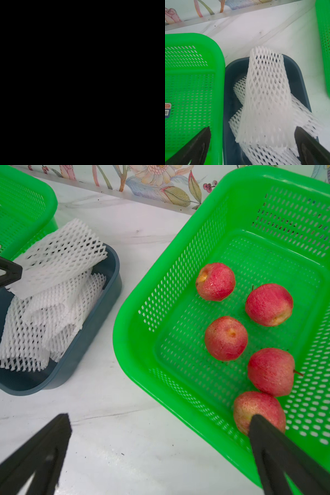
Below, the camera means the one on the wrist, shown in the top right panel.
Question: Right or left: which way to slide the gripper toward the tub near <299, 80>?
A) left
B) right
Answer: B

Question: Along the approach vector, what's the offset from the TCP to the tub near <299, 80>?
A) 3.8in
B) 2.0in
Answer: A

